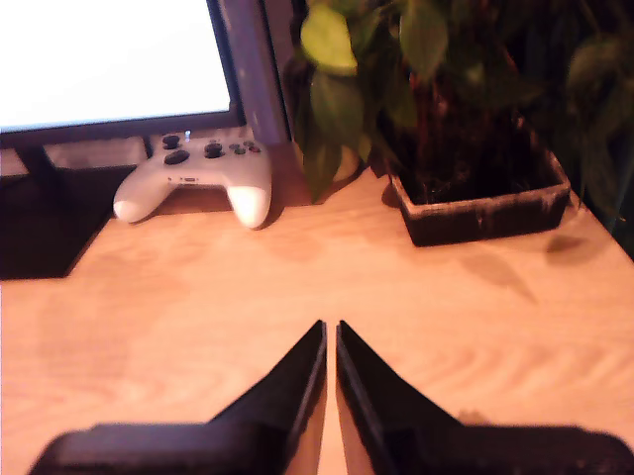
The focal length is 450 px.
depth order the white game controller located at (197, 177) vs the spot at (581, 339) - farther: The white game controller located at (197, 177).
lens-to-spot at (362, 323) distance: 30.8 cm.
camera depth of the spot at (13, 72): 31.8 cm.
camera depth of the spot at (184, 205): 46.1 cm.
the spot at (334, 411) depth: 26.1 cm.
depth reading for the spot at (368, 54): 32.5 cm.
